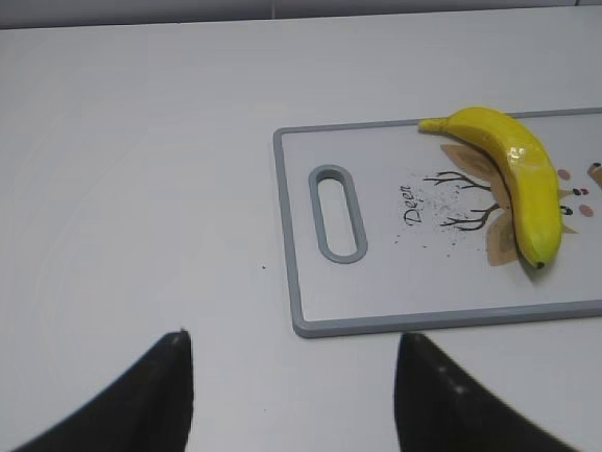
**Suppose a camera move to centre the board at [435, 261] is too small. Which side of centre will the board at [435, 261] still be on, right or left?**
Right.

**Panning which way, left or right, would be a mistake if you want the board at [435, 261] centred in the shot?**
Left.

